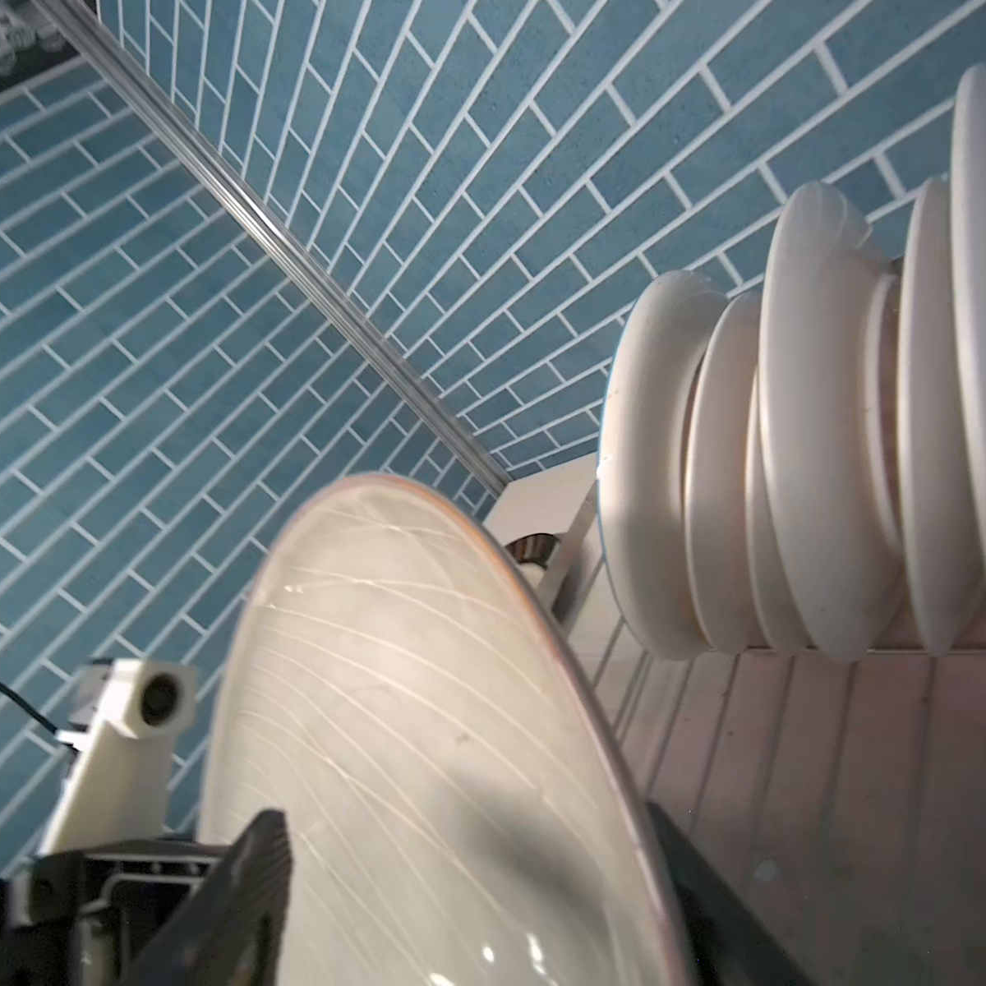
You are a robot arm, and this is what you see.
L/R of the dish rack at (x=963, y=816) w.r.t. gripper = right
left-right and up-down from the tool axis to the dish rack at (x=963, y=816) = 213 millimeters to the right / 117 millimeters down
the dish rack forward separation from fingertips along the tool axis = 87 millimeters
